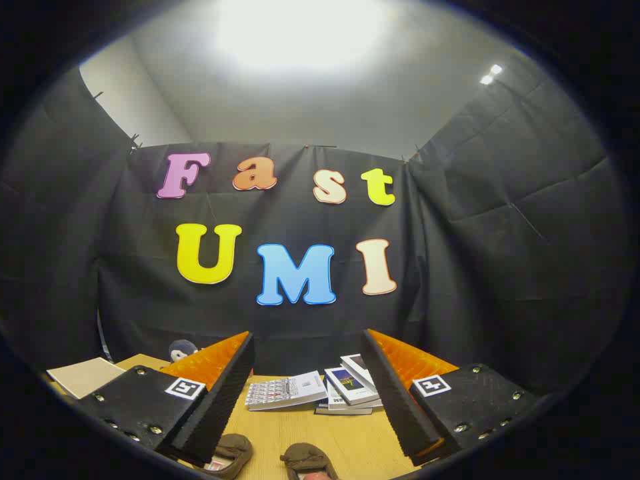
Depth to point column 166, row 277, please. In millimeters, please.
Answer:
795
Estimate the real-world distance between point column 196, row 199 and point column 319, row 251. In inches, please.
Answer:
26.8
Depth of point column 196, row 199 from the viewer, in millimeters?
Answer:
949
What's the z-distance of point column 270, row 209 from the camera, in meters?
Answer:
1.006
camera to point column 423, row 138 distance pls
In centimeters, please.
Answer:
221.1
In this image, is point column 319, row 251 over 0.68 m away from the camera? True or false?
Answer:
True.
